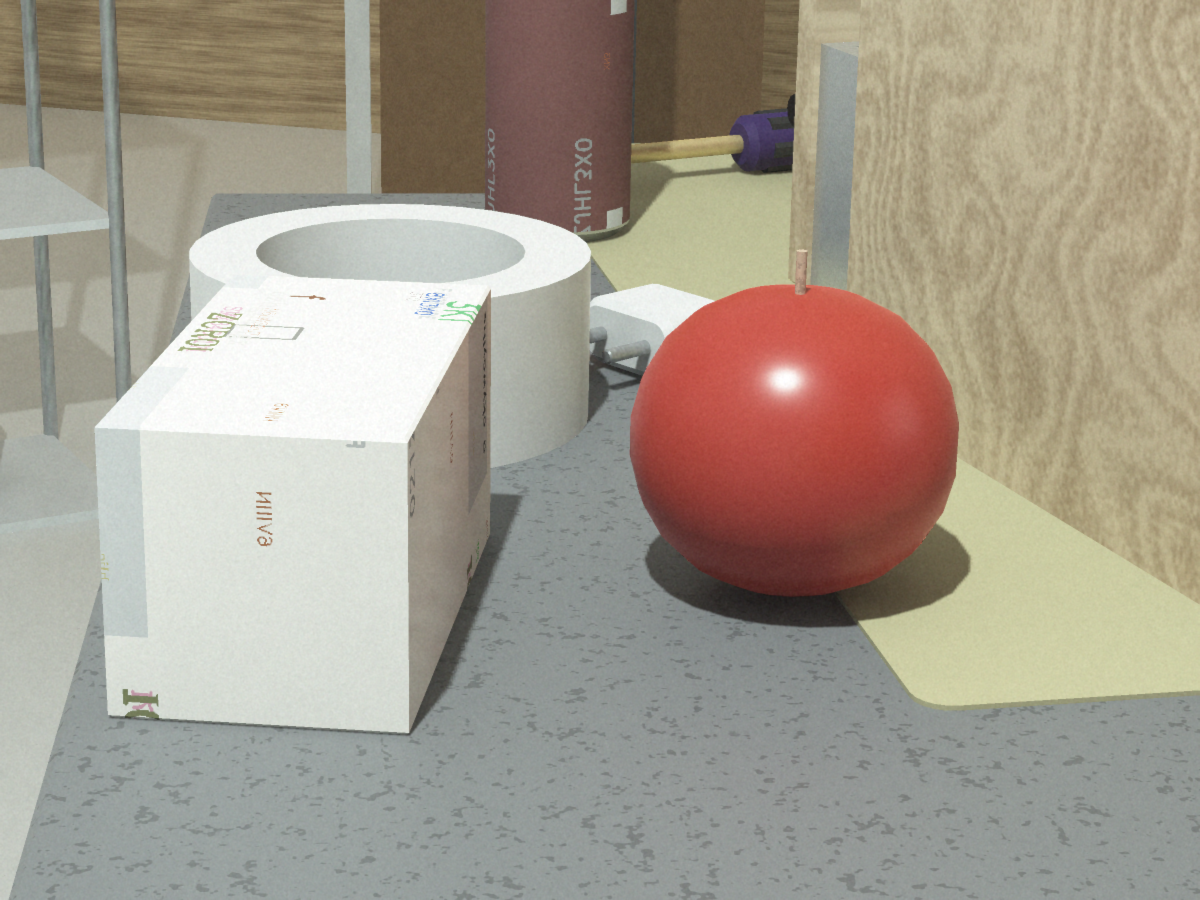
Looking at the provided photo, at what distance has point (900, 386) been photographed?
59.2 cm

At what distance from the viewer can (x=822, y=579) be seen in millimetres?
601

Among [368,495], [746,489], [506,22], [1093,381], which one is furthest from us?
[506,22]

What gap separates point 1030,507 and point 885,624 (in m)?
0.094

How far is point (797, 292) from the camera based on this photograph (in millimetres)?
609

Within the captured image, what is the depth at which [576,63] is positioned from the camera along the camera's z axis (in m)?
0.917

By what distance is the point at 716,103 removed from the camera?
3.026m

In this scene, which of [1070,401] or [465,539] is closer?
[465,539]

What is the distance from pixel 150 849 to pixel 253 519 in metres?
0.074

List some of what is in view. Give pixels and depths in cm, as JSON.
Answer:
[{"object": "box", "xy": [296, 504], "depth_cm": 53.4}]

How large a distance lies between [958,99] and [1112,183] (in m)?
0.076

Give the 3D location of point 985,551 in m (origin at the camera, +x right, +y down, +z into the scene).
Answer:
(0.096, 0.025, 0.654)

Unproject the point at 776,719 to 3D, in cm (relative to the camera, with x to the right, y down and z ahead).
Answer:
(3.8, 5.8, 56.0)

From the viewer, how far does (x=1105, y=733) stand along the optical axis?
0.556 meters

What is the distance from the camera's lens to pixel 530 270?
2.370 feet

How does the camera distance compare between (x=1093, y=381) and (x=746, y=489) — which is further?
(x=1093, y=381)

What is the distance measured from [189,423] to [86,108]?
421.1 centimetres

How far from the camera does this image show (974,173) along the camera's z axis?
0.698 metres
